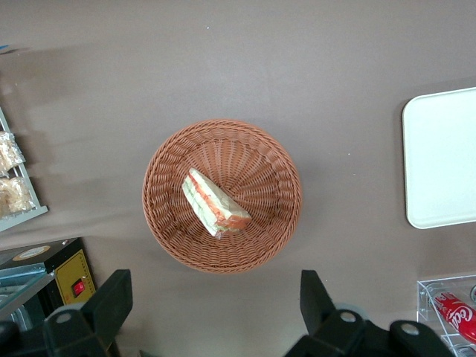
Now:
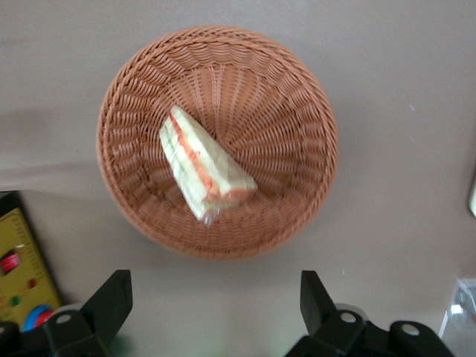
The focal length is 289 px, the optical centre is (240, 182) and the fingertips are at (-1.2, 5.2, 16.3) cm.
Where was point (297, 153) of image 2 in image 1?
[276, 192]
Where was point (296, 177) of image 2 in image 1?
[278, 208]
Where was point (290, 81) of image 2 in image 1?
[264, 146]
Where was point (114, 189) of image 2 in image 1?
[153, 226]
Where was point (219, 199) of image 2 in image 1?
[225, 222]
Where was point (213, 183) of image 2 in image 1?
[220, 212]
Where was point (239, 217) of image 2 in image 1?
[240, 242]
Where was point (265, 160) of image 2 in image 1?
[255, 198]
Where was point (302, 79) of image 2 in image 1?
[270, 144]
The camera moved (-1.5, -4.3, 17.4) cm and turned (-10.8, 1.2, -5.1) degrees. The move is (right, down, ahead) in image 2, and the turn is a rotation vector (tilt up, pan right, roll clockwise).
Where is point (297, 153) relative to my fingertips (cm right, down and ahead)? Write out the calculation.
In image 1: (276, 192)
Lens distortion: small
With the camera's turn undone = (276, 192) rotated by (10.8, -1.2, 5.1) degrees = (272, 140)
Shift in x = 272 − 297 = -25 px
Pixels from centre = 272 − 240 = 32 px
Depth = (focal length × move right − pixels from centre × move ahead) / shift = (289 × (-1.5) − 32 × 17.4) / (-25) = (-433.5 − 556.8) / (-25) = -990.3 / (-25) = 39.6 cm
Right of the camera = (x − centre x) × depth / focal length = (297 − 240) × 39.6 / 289 = 7.8 cm
Down from the camera = (y − centre y) × depth / focal length = (153 − 182) × 39.6 / 289 = -4.0 cm
Offset = (right, down, depth) − fingertips = (7.8, -4.0, 39.6) − (-1.2, 5.2, 16.3) = (9.0, -9.2, 23.3) cm
Would the fingertips close on that exact spot? no
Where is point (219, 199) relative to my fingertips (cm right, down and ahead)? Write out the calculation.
In image 1: (225, 222)
Lens distortion: small
With the camera's turn undone = (225, 222) rotated by (10.8, -1.2, 5.1) degrees = (218, 166)
Shift in y = 166 − 199 = -33 px
Pixels from centre = 166 − 182 = -16 px
Depth = (focal length × move down − pixels from centre × move ahead) / shift = (289 × (-4.3) − (-16) × 17.4) / (-33) = (-1242.7 − (-278.4)) / (-33) = -964.3 / (-33) = 29.2 cm
Right of the camera = (x − centre x) × depth / focal length = (219 − 240) × 29.2 / 289 = -2.1 cm
Down from the camera = (y − centre y) × depth / focal length = (199 − 182) × 29.2 / 289 = 1.7 cm
Offset = (right, down, depth) − fingertips = (-2.1, 1.7, 29.2) − (-1.2, 5.2, 16.3) = (-0.9, -3.5, 12.9) cm
Would the fingertips close on that exact spot? no
